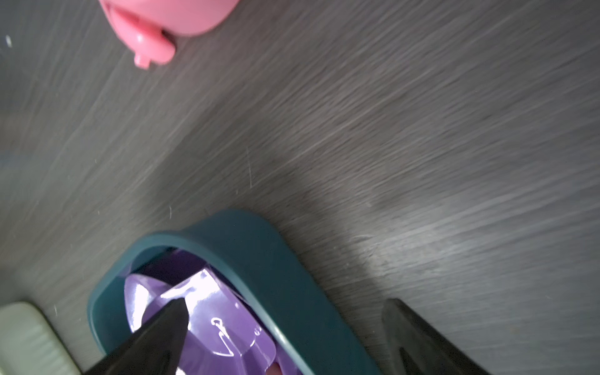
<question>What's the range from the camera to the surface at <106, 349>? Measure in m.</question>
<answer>~0.155 meters.</answer>
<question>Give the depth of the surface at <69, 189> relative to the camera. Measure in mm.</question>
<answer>~233 millimeters.</answer>
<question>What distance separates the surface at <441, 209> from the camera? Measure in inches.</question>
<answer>~4.6 inches.</answer>
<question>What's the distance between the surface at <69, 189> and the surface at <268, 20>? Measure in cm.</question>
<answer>~27.3 centimeters.</answer>
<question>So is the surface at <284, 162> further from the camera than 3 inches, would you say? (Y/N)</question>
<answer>Y.</answer>
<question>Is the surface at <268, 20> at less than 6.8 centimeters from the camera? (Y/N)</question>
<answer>N.</answer>
